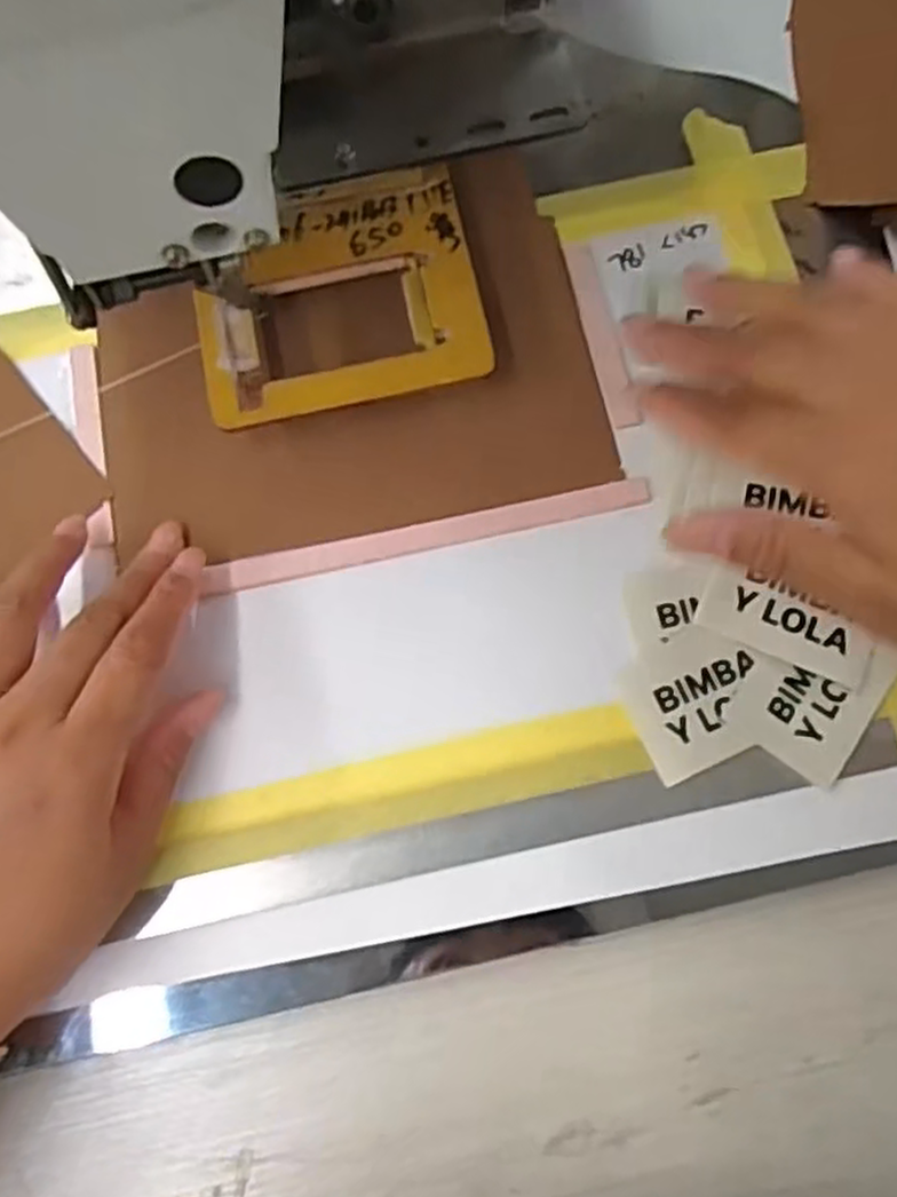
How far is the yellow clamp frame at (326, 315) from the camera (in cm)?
31.7
